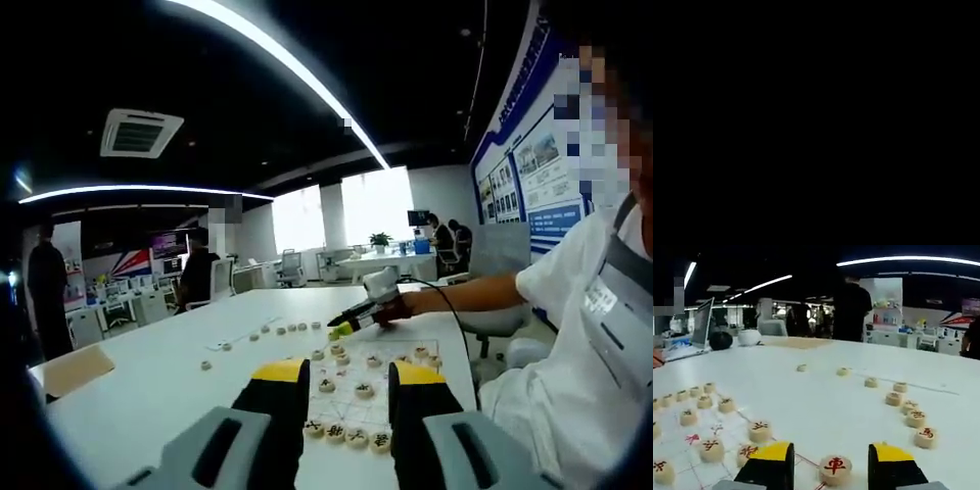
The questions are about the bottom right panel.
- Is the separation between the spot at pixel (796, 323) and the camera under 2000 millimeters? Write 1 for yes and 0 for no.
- 0
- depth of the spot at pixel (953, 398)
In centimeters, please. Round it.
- About 24 centimeters.
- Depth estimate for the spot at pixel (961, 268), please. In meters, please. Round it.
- About 2.71 meters.
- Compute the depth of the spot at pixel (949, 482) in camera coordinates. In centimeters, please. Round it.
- About 9 centimeters.
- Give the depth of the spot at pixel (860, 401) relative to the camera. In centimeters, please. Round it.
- About 26 centimeters.
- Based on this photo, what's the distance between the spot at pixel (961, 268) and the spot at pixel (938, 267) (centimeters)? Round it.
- About 70 centimeters.
